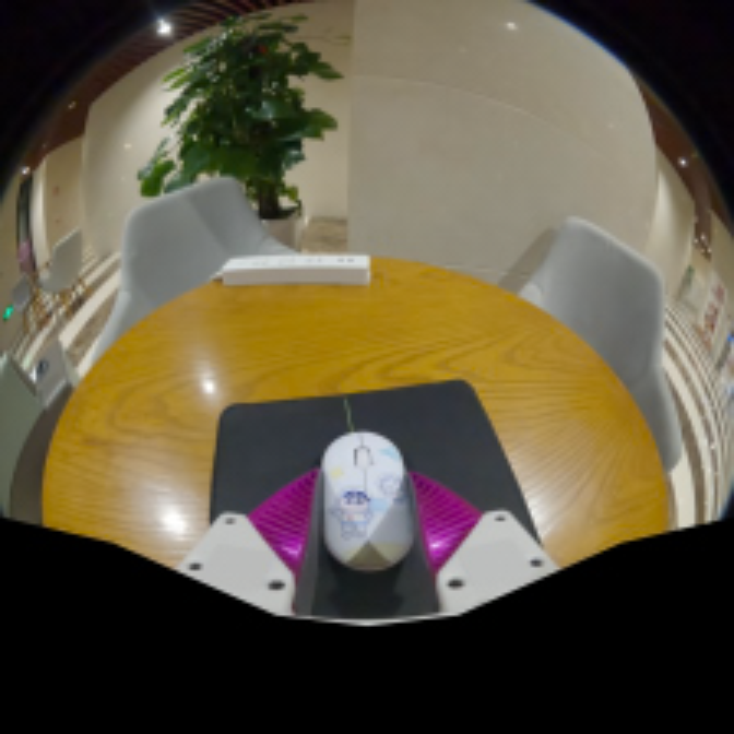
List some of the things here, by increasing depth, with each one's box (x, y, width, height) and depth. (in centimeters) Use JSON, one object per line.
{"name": "black mouse pad", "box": [210, 380, 331, 239], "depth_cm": 24.0}
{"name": "white power strip", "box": [213, 256, 157, 29], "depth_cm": 40.5}
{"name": "gray chair", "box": [92, 177, 200, 187], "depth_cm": 75.8}

